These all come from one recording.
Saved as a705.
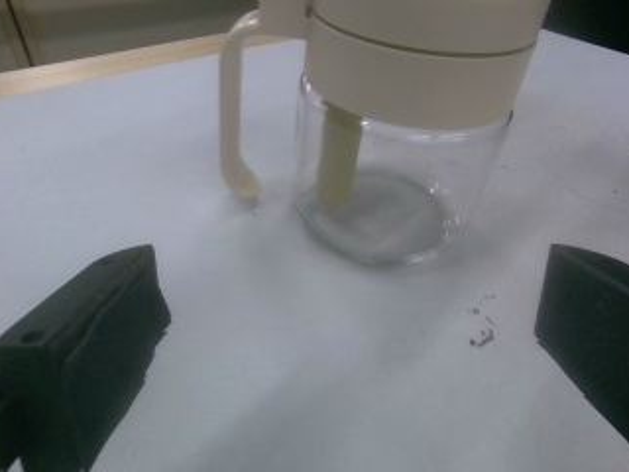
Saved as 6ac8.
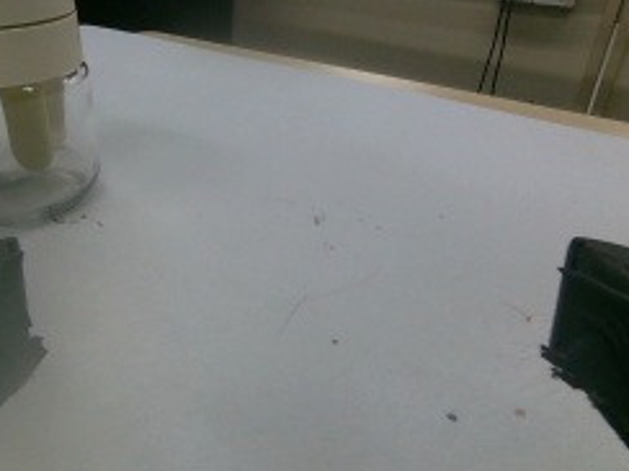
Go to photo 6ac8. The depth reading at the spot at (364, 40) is 61.5 in.
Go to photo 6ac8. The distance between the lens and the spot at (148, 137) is 14.3 in.
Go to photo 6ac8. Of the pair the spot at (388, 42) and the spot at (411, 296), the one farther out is the spot at (388, 42).
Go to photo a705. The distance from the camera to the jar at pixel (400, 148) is 5.8 in.
